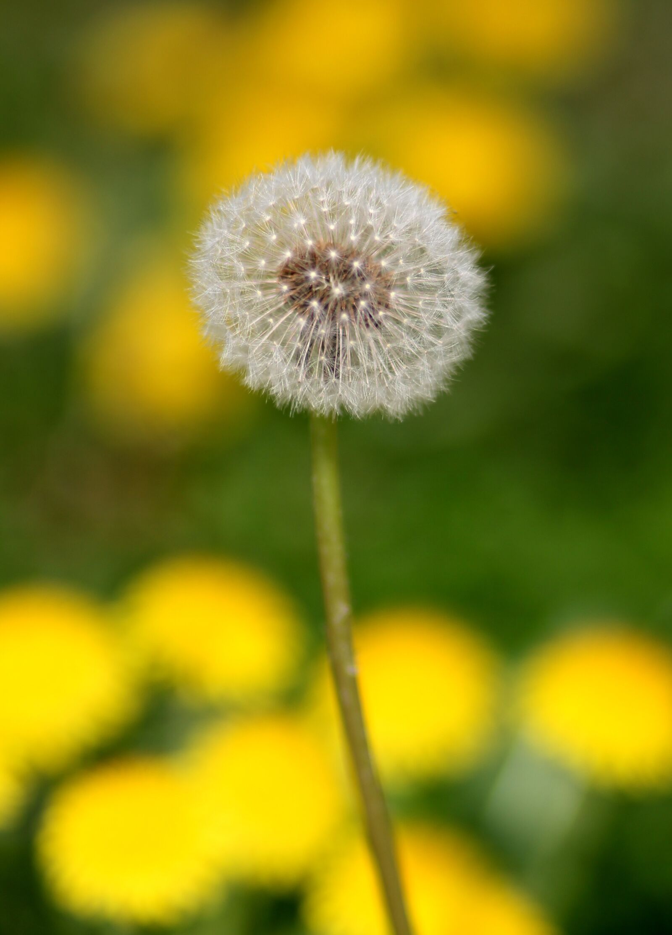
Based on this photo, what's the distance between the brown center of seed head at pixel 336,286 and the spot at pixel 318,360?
1.1 centimeters.

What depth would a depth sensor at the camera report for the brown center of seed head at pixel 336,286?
22.9 centimeters.

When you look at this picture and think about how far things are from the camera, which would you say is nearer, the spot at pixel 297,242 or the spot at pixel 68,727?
The spot at pixel 297,242.

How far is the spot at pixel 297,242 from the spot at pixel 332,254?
0.7 centimeters.

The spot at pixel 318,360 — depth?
22.7 centimeters.

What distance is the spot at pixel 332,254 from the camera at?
22.9 centimeters.

